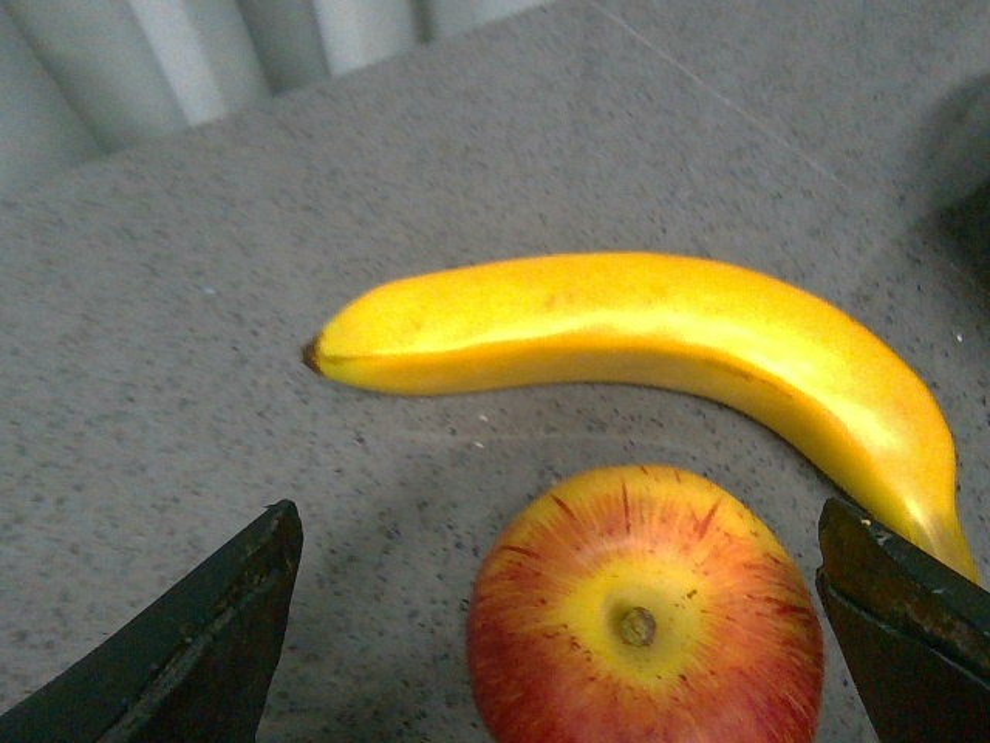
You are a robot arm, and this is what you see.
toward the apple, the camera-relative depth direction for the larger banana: closer
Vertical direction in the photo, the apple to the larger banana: up.
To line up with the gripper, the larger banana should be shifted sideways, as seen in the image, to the left.
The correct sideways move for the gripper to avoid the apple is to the left.
